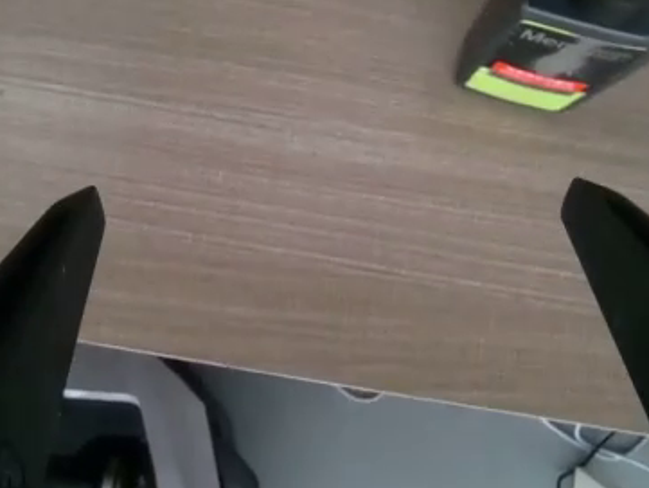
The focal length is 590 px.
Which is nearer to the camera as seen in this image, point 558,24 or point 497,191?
point 558,24

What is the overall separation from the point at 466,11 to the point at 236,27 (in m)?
0.138

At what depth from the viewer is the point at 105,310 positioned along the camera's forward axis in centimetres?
32.2

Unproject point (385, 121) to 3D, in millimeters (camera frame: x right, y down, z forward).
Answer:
(35, -72, 345)

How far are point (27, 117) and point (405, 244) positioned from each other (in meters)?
0.230

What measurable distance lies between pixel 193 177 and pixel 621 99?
0.854 feet

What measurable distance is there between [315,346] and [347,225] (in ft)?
0.235

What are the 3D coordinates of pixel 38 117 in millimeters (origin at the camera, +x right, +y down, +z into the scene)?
(-165, -73, 325)

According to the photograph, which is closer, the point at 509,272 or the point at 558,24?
the point at 558,24

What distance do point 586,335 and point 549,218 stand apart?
7.4 centimetres

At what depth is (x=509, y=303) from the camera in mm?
354

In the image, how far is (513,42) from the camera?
0.922 feet

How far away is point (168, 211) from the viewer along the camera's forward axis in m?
0.329

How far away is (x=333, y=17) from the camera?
1.138 ft

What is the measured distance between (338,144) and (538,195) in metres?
0.122

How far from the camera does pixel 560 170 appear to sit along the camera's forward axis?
0.358 m

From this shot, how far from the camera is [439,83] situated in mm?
349

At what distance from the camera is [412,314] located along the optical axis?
0.345 meters

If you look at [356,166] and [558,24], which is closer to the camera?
[558,24]

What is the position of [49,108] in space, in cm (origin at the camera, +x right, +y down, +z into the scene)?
(-15.9, -7.8, 32.6)

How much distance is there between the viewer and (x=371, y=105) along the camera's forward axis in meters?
0.345
